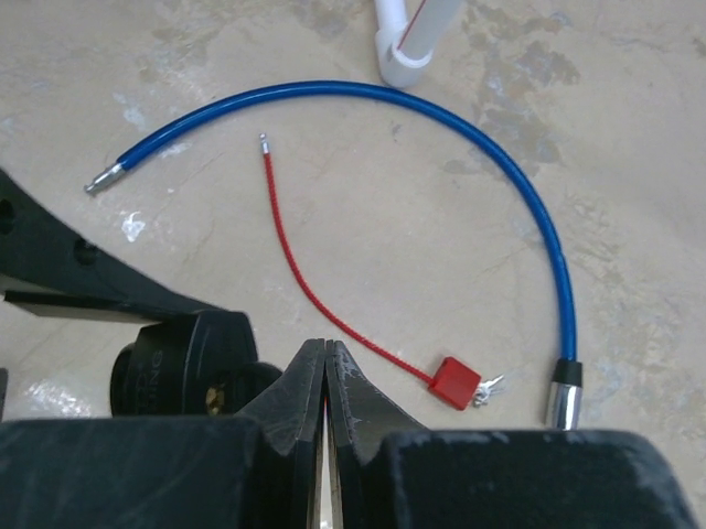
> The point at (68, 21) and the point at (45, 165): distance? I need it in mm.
119 millimeters
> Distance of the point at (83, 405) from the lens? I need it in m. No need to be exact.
0.34 meters
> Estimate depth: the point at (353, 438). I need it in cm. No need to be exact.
7 centimeters
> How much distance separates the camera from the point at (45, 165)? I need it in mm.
354 millimeters
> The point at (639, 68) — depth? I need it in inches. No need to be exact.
19 inches
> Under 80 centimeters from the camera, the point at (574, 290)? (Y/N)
Y
